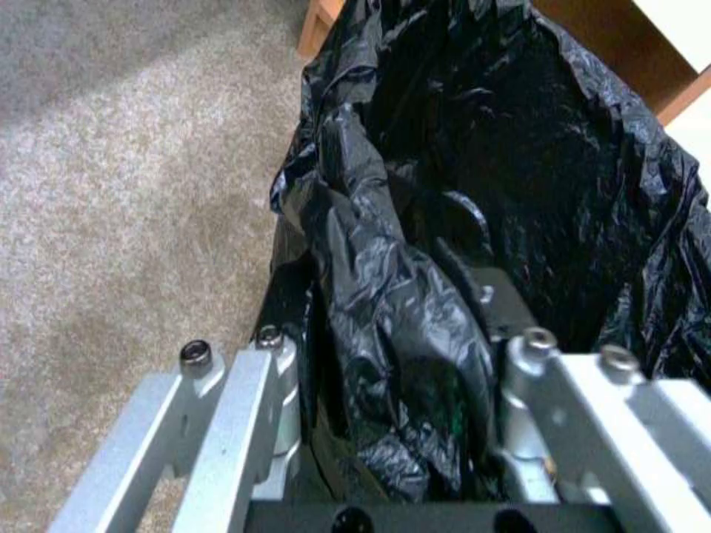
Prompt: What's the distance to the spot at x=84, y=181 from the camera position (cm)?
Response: Around 33.2 cm.

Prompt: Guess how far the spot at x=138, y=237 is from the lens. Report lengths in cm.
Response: Around 33.4 cm.

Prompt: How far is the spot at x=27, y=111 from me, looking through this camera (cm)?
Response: Around 33.4 cm.

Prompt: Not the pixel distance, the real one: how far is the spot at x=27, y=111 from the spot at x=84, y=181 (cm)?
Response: Around 7.4 cm.

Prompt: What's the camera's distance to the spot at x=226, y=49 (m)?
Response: Around 0.472 m.

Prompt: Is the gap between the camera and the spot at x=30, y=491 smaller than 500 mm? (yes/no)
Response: Yes.

